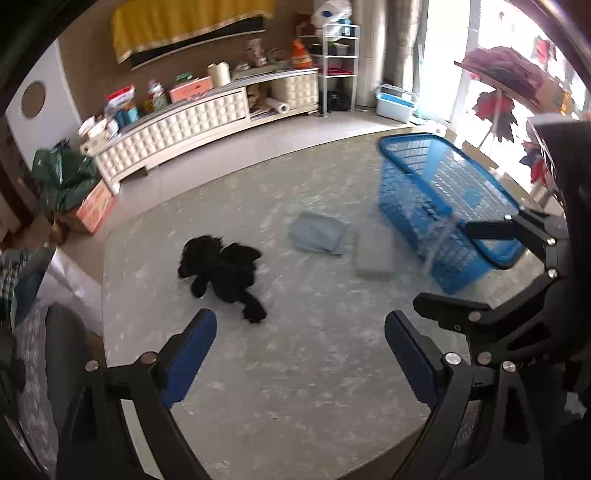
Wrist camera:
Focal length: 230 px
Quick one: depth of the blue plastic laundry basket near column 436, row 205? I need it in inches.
about 9.2 inches
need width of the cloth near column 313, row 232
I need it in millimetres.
about 95 millimetres
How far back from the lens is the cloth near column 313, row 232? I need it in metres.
about 0.372 metres
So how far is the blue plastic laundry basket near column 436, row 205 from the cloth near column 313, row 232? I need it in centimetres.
about 19.9 centimetres
